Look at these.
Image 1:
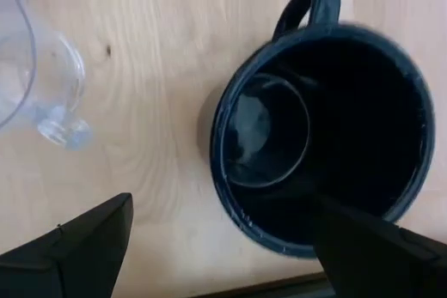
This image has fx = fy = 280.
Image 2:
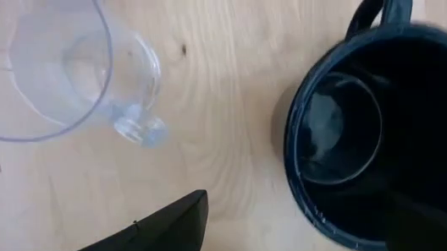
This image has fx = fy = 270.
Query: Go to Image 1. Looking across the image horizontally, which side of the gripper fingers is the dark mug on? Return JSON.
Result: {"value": "right"}
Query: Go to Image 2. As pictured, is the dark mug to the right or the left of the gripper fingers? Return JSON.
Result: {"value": "right"}
